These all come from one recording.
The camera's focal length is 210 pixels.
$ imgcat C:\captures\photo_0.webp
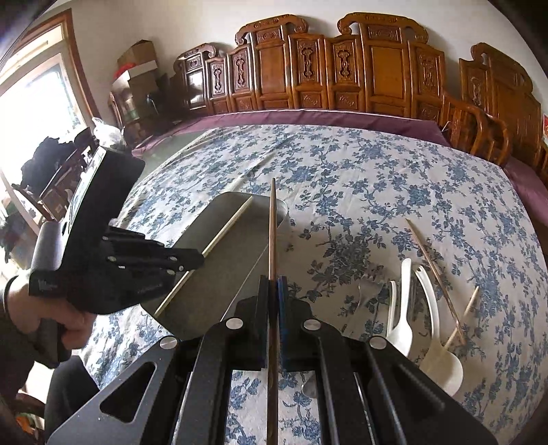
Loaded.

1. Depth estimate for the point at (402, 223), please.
Looks like 276 mm.
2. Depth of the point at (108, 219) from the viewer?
I'd estimate 98 mm.
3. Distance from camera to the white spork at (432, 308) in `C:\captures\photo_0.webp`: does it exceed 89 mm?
Yes
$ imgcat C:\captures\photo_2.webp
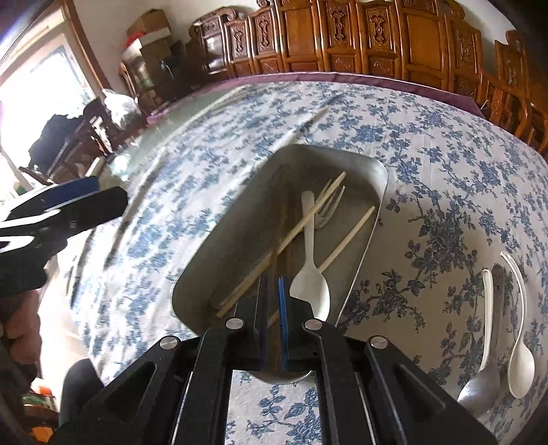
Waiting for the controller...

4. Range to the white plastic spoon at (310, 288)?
Around 165 mm.
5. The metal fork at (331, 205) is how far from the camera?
Around 211 mm.
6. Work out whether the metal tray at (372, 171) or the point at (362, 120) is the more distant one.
The point at (362, 120) is further away.
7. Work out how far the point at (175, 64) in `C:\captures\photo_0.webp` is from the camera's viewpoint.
Around 1268 mm.
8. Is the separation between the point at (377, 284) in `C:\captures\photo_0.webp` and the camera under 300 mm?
Yes
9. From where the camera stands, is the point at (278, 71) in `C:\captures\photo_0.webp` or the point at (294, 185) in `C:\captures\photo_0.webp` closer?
The point at (294, 185) in `C:\captures\photo_0.webp` is closest.
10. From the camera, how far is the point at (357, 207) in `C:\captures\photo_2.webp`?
Approximately 212 mm.
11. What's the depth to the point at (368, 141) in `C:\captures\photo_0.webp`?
Roughly 466 mm from the viewpoint.
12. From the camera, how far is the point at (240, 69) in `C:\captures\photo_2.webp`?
1156 mm or so.
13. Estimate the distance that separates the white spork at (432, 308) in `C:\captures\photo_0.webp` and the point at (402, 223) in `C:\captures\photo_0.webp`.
approx 146 mm
